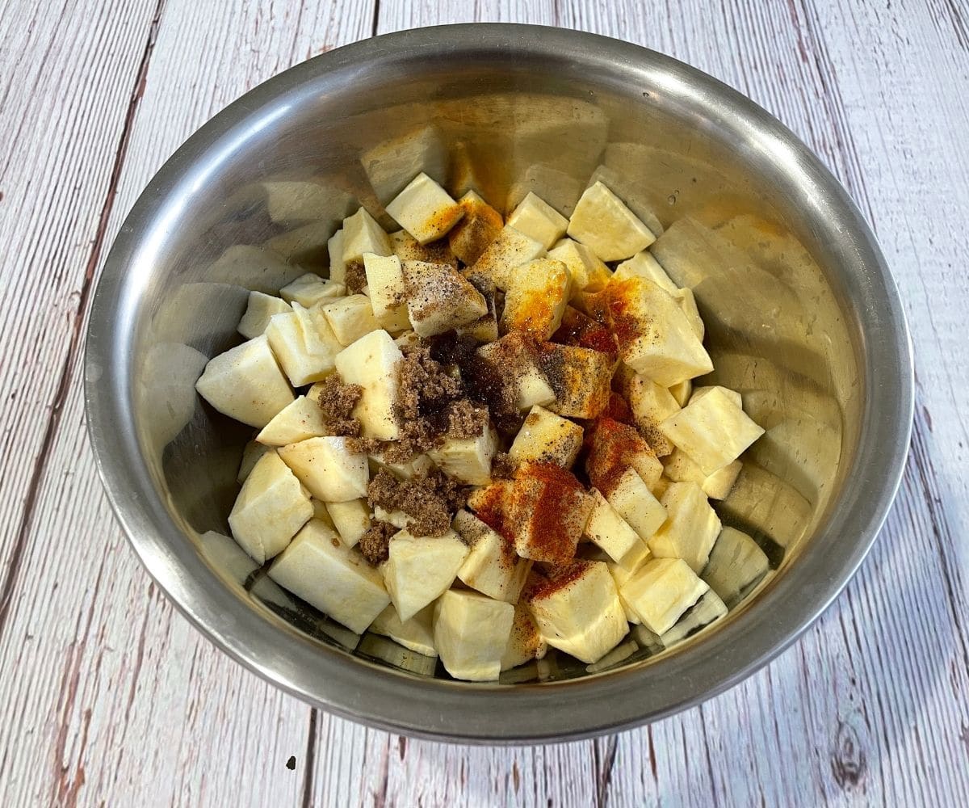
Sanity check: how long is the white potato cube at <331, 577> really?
0.037 meters.
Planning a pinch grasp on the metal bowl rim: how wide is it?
0.234 meters.
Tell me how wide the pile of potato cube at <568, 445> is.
0.200 meters.
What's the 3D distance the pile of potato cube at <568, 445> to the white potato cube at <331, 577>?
0.092 meters.
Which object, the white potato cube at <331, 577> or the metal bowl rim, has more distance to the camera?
The white potato cube.
